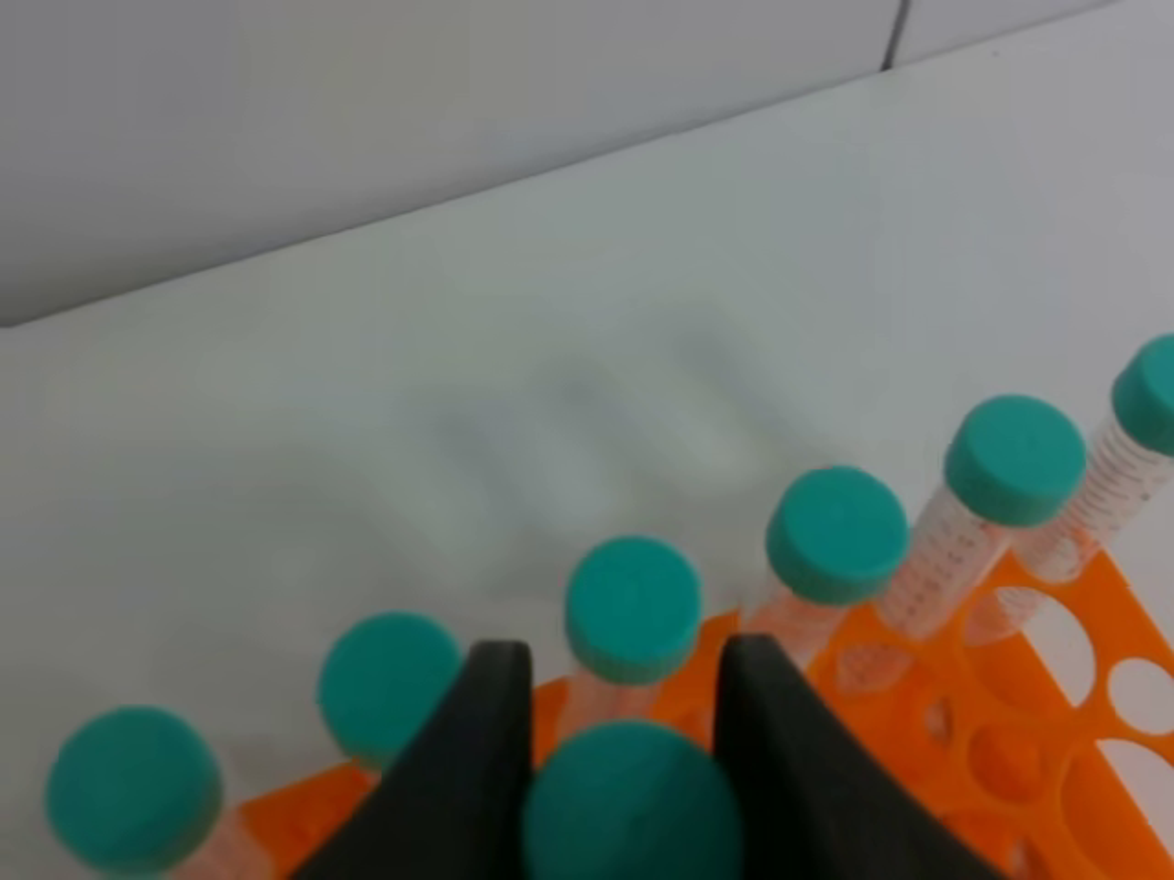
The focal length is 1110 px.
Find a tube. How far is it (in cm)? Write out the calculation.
Location: (633, 807)
Endpoints: (527, 800), (732, 800)
Apparent size = 732 - 527 = 205 px
True size ≈ 1.8 cm
Depth = focal length · true size / apparent size = 1110 · 1.8 / 205 = 9.7 cm
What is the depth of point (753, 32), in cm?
41.5
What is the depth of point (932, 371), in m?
0.368
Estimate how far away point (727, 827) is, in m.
0.096
